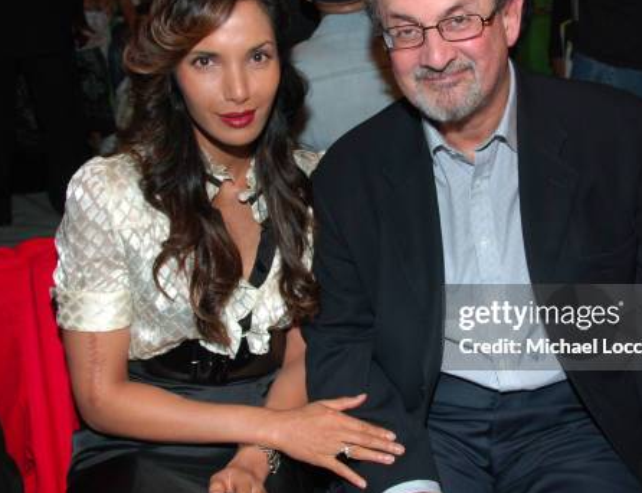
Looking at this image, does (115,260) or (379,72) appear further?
(379,72)

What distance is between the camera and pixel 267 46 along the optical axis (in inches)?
72.5

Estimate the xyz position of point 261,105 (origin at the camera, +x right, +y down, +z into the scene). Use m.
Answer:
(-0.12, -0.28, 1.84)

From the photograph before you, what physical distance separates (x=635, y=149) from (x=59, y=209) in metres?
3.47

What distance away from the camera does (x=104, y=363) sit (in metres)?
1.80

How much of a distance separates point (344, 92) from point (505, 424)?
974 mm

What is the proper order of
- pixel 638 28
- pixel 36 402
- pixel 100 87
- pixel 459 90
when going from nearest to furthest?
pixel 459 90, pixel 36 402, pixel 638 28, pixel 100 87

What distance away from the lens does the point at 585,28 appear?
305 cm

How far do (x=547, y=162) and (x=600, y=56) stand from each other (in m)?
1.46

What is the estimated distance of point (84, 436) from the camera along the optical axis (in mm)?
1952

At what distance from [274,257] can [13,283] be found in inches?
23.8

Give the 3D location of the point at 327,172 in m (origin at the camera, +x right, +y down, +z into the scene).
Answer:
(0.01, -0.15, 1.87)

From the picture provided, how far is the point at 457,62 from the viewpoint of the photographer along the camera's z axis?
1.67m

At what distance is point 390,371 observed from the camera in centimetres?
186

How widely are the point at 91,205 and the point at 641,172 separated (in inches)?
41.7

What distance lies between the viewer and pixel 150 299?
1.84 m

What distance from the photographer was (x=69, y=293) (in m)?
1.78

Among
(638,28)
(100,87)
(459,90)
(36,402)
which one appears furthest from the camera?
(100,87)

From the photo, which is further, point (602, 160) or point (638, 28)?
point (638, 28)

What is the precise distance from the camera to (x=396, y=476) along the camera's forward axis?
1.75m

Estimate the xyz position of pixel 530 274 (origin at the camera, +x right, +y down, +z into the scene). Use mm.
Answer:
(405, 54, 1753)

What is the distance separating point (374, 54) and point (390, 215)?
0.76m

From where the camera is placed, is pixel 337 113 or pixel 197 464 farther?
pixel 337 113
